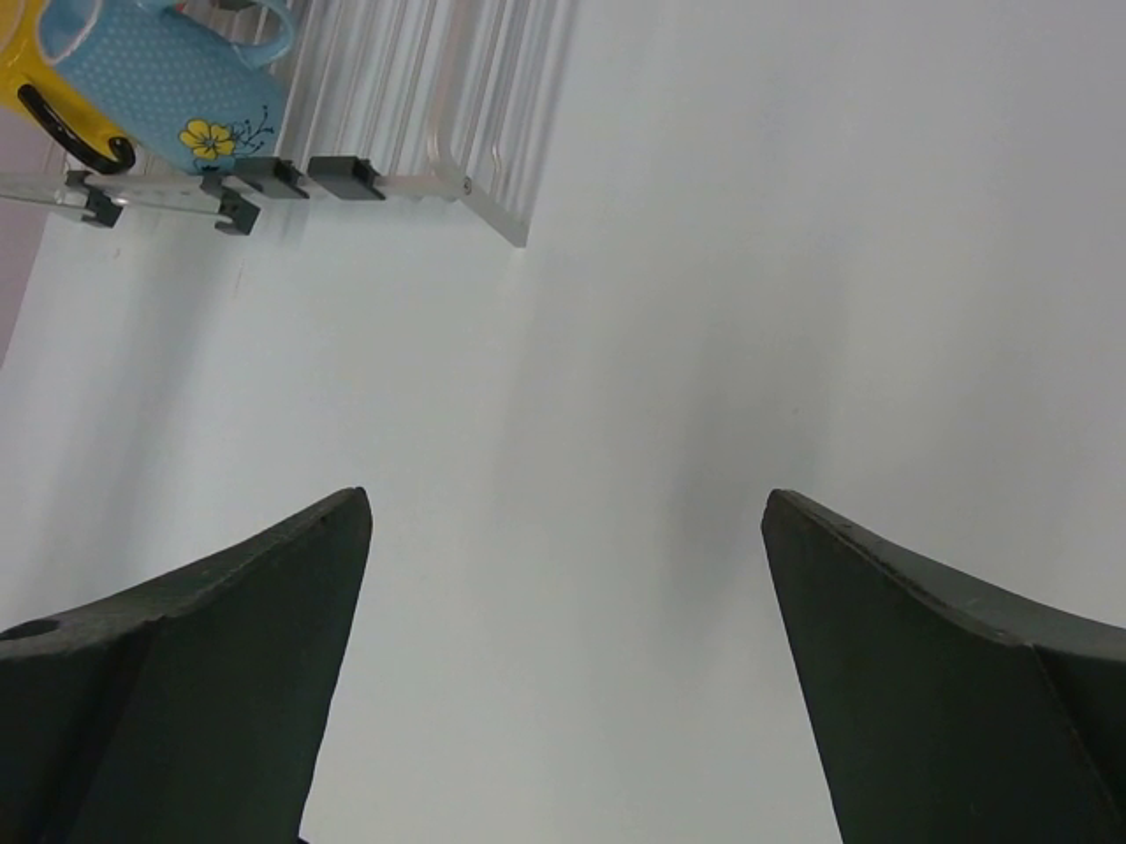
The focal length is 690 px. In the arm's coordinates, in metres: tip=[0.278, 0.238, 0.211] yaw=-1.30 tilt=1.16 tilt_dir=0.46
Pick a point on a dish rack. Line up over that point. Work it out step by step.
Dish rack: at (463, 62)
Where the gripper would land: (736, 549)
Offset right in the picture ≈ -0.093 m
Offset up in the picture ≈ 0.221 m
Picture right, in the arm's axes = (cos(yaw), sin(yaw)) = (cos(-1.30), sin(-1.30)) = (0.267, -0.964)
Picture up, in the arm's axes = (-sin(yaw), cos(yaw)) = (0.964, 0.267)
Move = offset right · picture right + offset up · picture up = -0.093 · (0.267, -0.964) + 0.221 · (0.964, 0.267) = (0.188, 0.149) m
New position = tip + move = (0.278, 0.238) + (0.188, 0.149) = (0.466, 0.387) m
Length of the move = √(0.188² + 0.149²) = 0.240 m
Lined up before moving (within 0.02 m)? 0.240 ≥ 0.02, so no
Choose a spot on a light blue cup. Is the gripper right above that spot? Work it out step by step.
Light blue cup: at (189, 92)
Where the gripper would land: (736, 549)
Offset right in the picture ≈ -0.267 m
Offset up in the picture ≈ 0.254 m
Picture right, in the arm's axes = (cos(yaw), sin(yaw)) = (cos(-1.30), sin(-1.30)) = (0.267, -0.964)
Picture up, in the arm's axes = (-sin(yaw), cos(yaw)) = (0.964, 0.267)
Move = offset right · picture right + offset up · picture up = -0.267 · (0.267, -0.964) + 0.254 · (0.964, 0.267) = (0.174, 0.325) m
New position = tip + move = (0.278, 0.238) + (0.174, 0.325) = (0.452, 0.563) m
Length of the move = √(0.174² + 0.325²) = 0.369 m
Lined up (within 0.02 m)? 0.369 ≥ 0.02, so no
